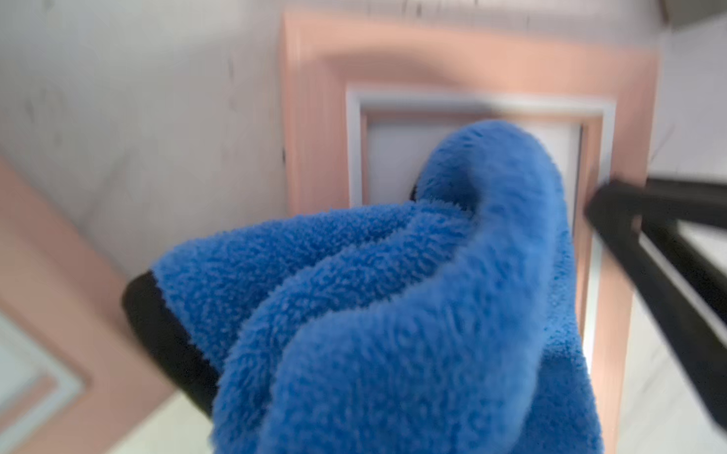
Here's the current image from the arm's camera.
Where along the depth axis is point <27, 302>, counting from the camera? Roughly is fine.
I'd say 8 cm.
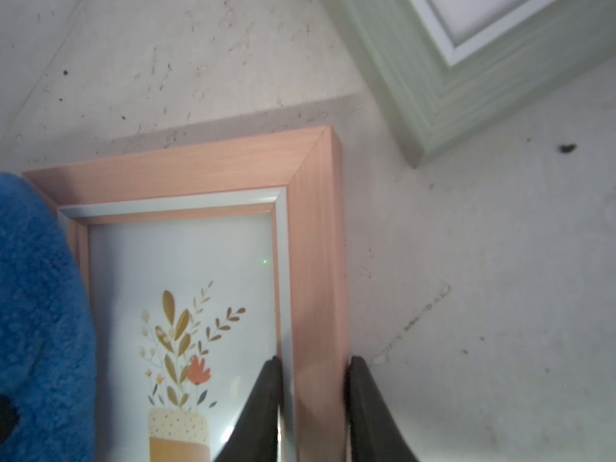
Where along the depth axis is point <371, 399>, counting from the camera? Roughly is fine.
I'd say 7 cm.
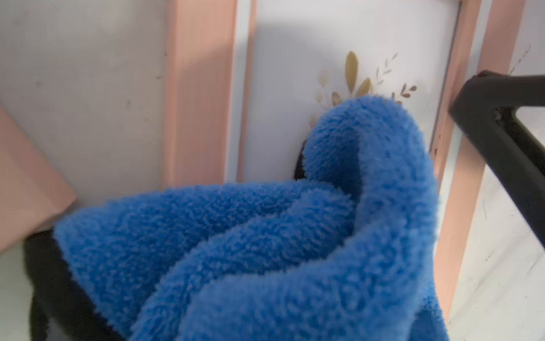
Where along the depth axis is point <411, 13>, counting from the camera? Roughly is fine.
I'd say 13 cm.
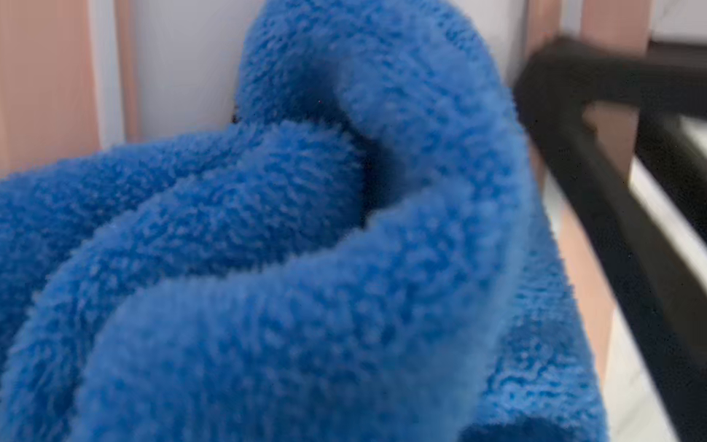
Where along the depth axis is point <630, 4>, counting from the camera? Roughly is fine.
I'd say 13 cm.
